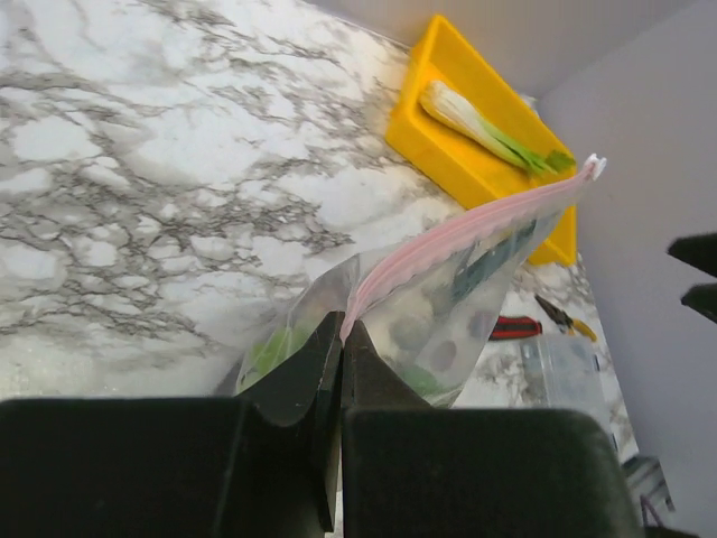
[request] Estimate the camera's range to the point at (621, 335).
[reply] Its depth is about 82.3 centimeters.
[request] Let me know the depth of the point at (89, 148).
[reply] Roughly 36.0 centimeters from the viewpoint.
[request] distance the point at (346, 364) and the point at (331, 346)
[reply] It's about 1.2 centimeters.
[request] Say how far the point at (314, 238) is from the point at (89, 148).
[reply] It's about 21.8 centimeters.
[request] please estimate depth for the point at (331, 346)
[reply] About 11.1 centimeters from the camera.
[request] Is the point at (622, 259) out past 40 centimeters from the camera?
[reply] Yep
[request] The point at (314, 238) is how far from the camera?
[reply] Somewhere near 47.3 centimeters.
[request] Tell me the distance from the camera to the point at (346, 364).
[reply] 10.0 centimeters or so.
